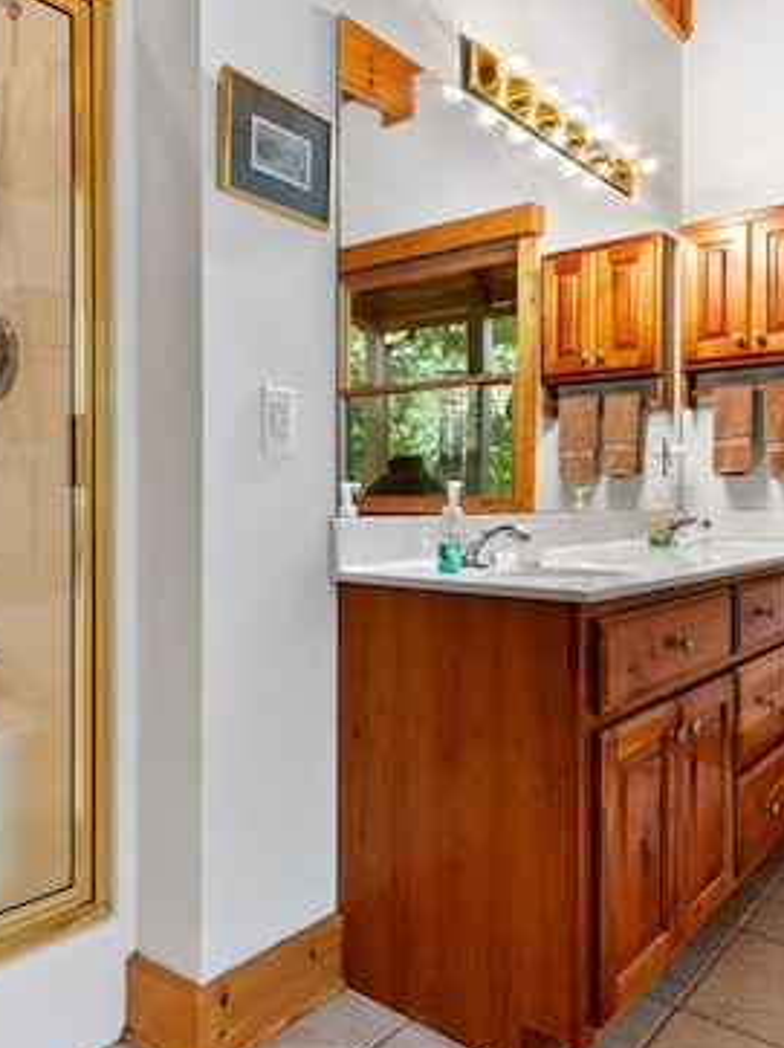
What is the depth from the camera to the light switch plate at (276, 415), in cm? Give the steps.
Edge pixels: (278, 385), (278, 454)
Real size across the line of sight ≈ 13.4 cm
Apparent size = 454 − 385 = 69 px
Focal length ≈ 870 px
Distance from the camera = focal length × real size ÷ apparent size = 870 × 13.4 ÷ 69 = 169.0 cm
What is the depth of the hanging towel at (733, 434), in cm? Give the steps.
Edge pixels: (733, 383), (733, 476)
Real size across the line of sight ≈ 32.7 cm
Apparent size = 476 − 383 = 93 px
Distance from the camera = focal length × real size ÷ apparent size = 870 × 32.7 ÷ 93 = 305.9 cm
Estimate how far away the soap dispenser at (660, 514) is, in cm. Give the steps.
Edge pixels: (661, 488), (660, 548)
Real size across the line of sight ≈ 19.7 cm
Apparent size = √((661 − 660)² + (548 − 488)²) = 60 px
Distance from the camera = focal length × real size ÷ apparent size = 870 × 19.7 ÷ 60 = 285.6 cm
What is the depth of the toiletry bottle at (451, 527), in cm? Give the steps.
Edge pixels: (453, 479), (449, 574)
Real size across the line of sight ≈ 22.0 cm
Apparent size = √((453 − 449)² + (574 − 479)²) = 95 px
Distance from the camera = focal length × real size ÷ apparent size = 870 × 22.0 ÷ 95 = 201.5 cm
